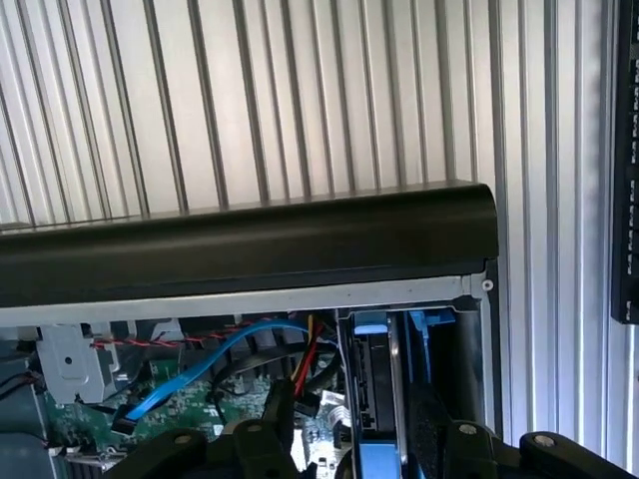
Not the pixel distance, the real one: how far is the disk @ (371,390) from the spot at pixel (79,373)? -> about 22.6cm
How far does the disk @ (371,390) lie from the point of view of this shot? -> about 21.0cm
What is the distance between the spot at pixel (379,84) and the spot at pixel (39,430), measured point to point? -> about 47.3cm
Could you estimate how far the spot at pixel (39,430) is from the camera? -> about 39.8cm
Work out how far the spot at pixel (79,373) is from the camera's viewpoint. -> about 29.4cm
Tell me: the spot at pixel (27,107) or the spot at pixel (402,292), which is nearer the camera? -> the spot at pixel (402,292)
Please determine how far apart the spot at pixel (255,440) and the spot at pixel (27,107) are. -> about 42.2cm
